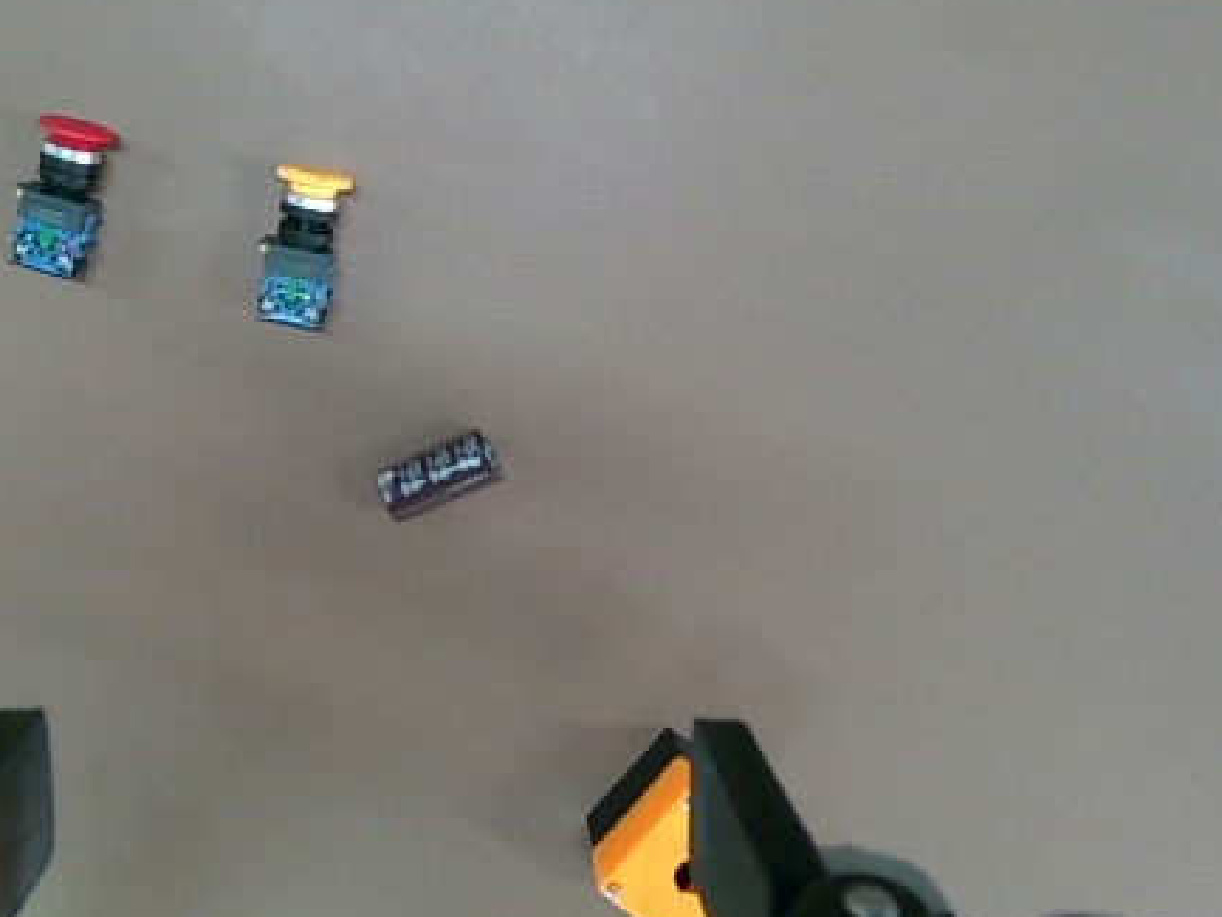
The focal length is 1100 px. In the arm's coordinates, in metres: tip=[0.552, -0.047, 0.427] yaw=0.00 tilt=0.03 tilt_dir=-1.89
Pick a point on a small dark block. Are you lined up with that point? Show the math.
Small dark block: pixel (441, 472)
Where the gripper would land: (433, 343)
Offset right in the image ≈ 0.004 m
Offset up in the image ≈ -0.066 m
Image right, in the arm's axes = (cos(yaw), sin(yaw)) = (cos(0.00), sin(0.00)) = (1.000, 0.000)
Image up, in the arm's axes = (-sin(yaw), cos(yaw)) = (0.000, 1.000)
Move = offset right · image right + offset up · image up = 0.004 · (1.000, 0.000) + (-0.066) · (0.000, 1.000) = (0.004, -0.066) m
Goal = tip + move = (0.552, -0.047) + (0.004, -0.066) = (0.556, -0.113) m
Length of the move = √(0.004² + (-0.066)²) = 0.066 m
Lined up (within 0.02 m)? 0.066 ≥ 0.02, so no
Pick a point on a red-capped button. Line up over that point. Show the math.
Red-capped button: pixel (80, 134)
Where the gripper would land: (433, 343)
Offset right in the image ≈ -0.172 m
Offset up in the image ≈ 0.112 m
Image right, in the arm's axes = (cos(yaw), sin(yaw)) = (cos(0.00), sin(0.00)) = (1.000, 0.000)
Image up, in the arm's axes = (-sin(yaw), cos(yaw)) = (0.000, 1.000)
Move = offset right · image right + offset up · image up = -0.172 · (1.000, 0.000) + 0.112 · (0.000, 1.000) = (-0.172, 0.112) m
Goal = tip + move = (0.552, -0.047) + (-0.172, 0.112) = (0.380, 0.065) m
Length of the move = √((-0.172)² + 0.112²) = 0.205 m
Lined up to begin with (within 0.02 m)? 0.205 ≥ 0.02, so no
